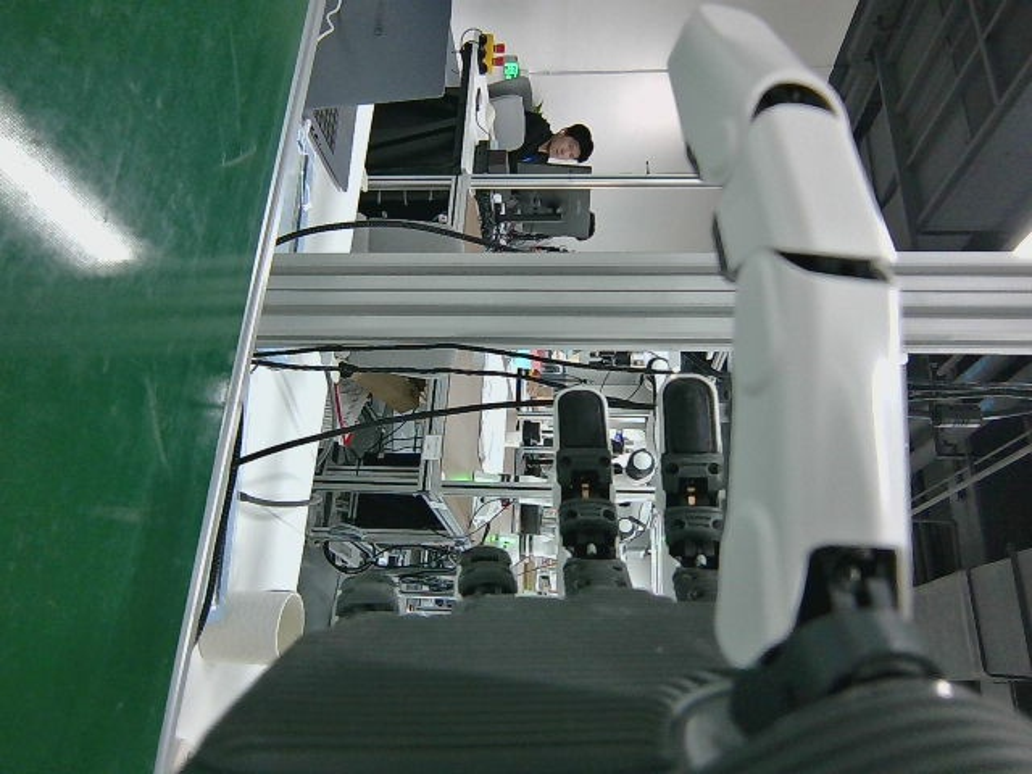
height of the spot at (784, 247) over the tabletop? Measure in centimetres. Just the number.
16.8

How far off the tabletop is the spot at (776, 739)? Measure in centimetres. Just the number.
16.5

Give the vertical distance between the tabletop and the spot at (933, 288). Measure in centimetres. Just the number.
37.9

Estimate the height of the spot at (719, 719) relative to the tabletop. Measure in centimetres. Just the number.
16.2

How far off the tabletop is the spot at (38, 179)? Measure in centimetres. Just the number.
0.0

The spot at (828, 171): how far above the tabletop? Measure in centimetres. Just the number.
17.5

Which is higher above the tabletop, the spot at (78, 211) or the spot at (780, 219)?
spot at (780, 219)

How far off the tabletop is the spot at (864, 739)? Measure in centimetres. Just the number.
17.4

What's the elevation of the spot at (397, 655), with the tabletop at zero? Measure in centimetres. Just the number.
11.9

